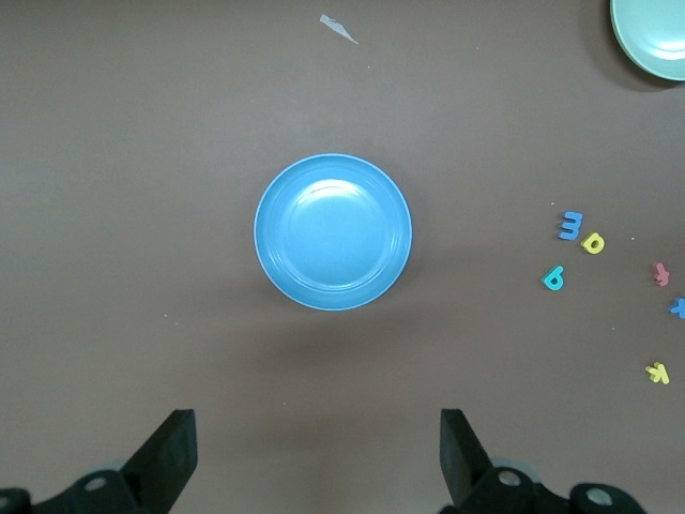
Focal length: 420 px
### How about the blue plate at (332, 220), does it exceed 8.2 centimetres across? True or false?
True.

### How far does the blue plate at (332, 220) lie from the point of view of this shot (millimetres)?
536 millimetres.

